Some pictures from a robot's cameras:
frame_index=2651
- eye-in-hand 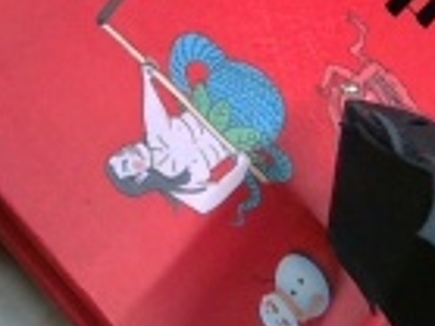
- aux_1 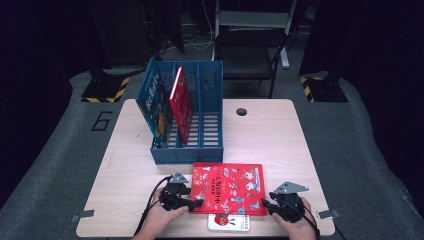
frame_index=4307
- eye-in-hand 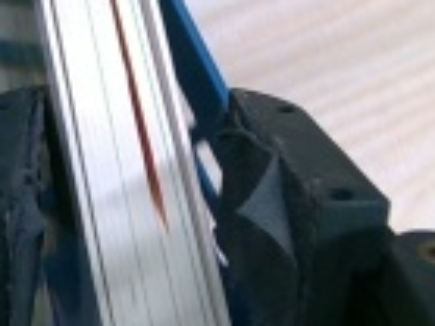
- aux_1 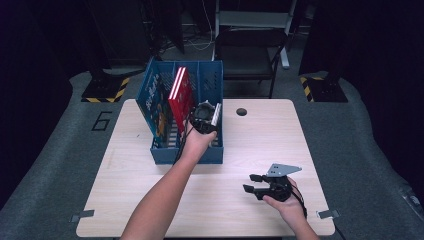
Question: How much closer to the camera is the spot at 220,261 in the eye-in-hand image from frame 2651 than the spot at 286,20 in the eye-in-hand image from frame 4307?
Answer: 162 millimeters

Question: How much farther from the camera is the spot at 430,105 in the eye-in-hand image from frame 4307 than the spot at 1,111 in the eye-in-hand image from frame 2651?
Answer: 184 millimeters

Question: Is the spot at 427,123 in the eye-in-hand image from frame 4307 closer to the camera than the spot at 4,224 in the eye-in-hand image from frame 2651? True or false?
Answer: false

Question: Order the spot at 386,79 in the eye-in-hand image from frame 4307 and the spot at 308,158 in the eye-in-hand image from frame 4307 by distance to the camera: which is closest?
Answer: the spot at 308,158 in the eye-in-hand image from frame 4307

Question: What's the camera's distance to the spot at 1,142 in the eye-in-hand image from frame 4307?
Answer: 85 millimeters

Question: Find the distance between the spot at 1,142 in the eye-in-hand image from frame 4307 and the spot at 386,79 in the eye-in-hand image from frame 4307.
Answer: 207 millimeters

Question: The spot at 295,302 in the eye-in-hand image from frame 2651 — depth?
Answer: 101 millimeters

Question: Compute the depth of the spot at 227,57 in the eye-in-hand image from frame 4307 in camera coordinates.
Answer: 249 millimeters

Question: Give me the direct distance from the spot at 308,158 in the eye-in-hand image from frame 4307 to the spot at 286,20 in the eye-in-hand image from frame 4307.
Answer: 180 millimeters

